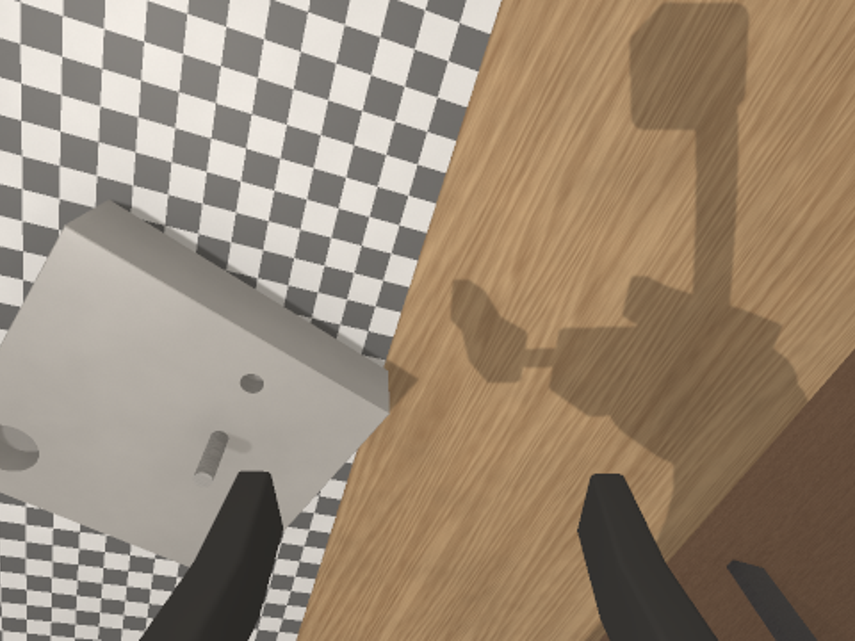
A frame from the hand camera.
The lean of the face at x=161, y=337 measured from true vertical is 90 deg.
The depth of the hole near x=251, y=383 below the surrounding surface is 1.1cm.
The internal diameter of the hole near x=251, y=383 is 1.1cm.
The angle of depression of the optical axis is 63 deg.
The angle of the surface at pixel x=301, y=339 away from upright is 0 deg.
